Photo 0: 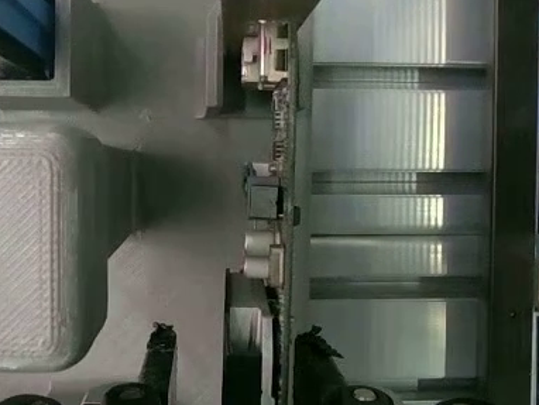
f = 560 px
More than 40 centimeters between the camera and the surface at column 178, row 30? no
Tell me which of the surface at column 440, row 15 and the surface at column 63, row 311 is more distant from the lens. the surface at column 440, row 15
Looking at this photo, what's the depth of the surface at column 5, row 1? 12.2 centimeters
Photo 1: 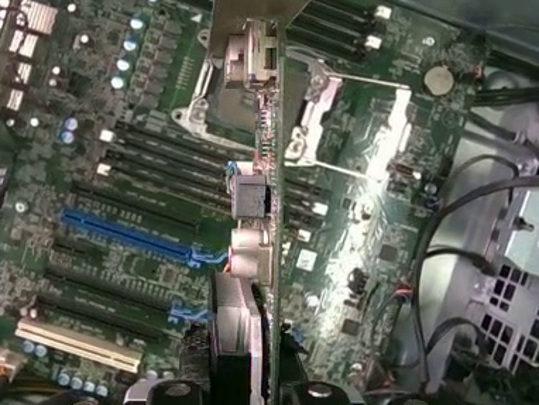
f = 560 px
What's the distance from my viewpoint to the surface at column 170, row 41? 36.4 centimeters
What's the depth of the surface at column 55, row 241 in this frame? 36.6 centimeters
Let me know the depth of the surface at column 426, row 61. 38.8 centimeters
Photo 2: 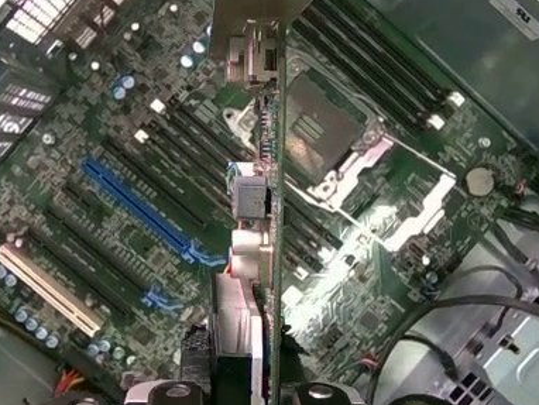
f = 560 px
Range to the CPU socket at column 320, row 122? 38.1 centimeters
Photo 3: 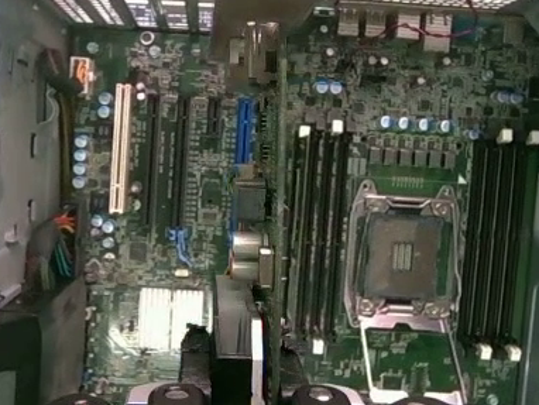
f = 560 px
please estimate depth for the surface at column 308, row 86 38.1 centimeters
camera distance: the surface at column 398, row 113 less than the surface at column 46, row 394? no
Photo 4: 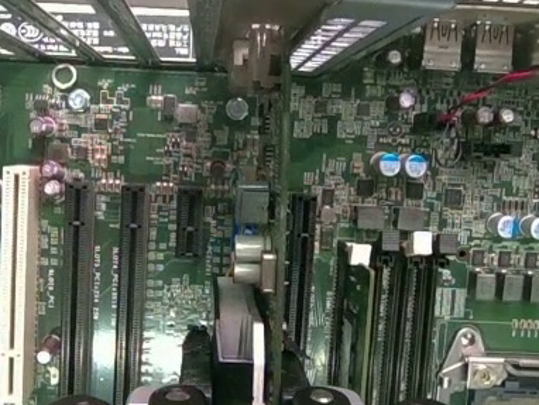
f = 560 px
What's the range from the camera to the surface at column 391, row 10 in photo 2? 37.1 centimeters
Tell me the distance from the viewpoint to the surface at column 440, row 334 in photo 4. 22.1 centimeters
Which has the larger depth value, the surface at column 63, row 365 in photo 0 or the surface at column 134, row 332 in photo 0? the surface at column 134, row 332 in photo 0
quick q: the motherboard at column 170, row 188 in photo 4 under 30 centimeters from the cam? yes
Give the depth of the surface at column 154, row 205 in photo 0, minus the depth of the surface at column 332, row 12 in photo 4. 9.4 centimeters
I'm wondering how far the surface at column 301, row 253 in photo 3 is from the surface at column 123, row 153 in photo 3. 13.8 centimeters
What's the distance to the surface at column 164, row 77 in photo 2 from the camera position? 36.7 centimeters
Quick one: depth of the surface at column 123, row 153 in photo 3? 36.0 centimeters
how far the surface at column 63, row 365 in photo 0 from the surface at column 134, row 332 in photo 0 14.5 centimeters
